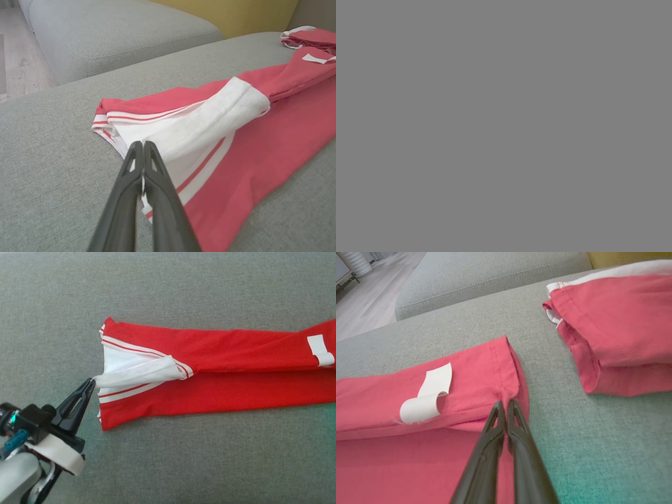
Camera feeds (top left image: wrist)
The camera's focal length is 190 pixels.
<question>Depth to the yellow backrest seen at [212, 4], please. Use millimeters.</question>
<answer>754 millimeters</answer>
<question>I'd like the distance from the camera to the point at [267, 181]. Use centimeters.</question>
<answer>17.6 centimeters</answer>
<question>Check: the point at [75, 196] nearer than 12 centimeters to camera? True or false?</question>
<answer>false</answer>
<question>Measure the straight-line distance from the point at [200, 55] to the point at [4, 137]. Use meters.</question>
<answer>0.367 meters</answer>
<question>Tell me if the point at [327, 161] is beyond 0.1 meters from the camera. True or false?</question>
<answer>true</answer>
